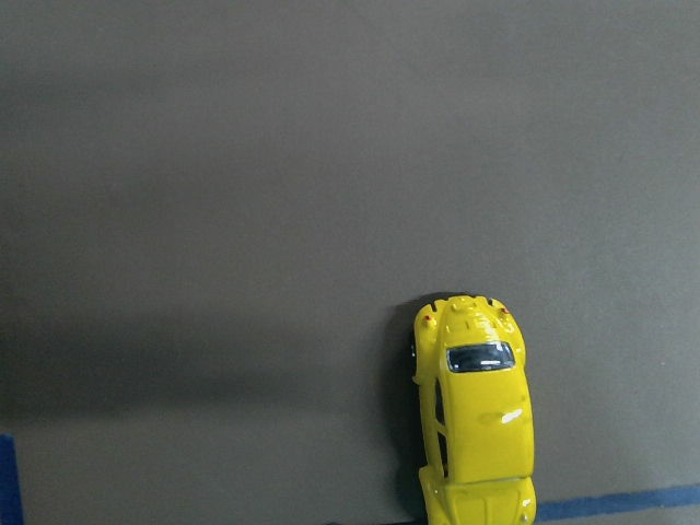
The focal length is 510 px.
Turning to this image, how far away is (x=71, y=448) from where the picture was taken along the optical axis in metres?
0.225

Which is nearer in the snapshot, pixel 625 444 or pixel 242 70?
pixel 242 70

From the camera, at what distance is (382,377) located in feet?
0.755

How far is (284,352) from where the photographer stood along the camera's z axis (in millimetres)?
227

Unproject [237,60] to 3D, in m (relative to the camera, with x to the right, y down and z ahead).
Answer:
(-0.049, -0.087, 0.219)

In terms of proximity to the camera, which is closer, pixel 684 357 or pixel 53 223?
pixel 53 223

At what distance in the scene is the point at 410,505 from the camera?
0.235 meters

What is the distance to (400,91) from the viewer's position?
0.733ft

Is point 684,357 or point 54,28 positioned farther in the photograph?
point 684,357

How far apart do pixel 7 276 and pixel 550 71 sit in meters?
0.256

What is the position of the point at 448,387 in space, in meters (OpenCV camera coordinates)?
(0.037, 0.049, 0.194)

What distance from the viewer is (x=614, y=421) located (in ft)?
0.782

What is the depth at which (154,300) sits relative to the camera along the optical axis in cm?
22.3

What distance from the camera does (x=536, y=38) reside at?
22.6 centimetres

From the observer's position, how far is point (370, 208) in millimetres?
226

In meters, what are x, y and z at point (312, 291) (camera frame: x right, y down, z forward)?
(-0.017, 0.014, 0.226)

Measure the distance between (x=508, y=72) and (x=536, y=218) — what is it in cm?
6.6

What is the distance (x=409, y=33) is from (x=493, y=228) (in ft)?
0.308

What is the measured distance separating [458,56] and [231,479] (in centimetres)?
21.6

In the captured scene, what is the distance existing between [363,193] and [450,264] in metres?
0.051

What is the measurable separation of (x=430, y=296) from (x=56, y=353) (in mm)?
167
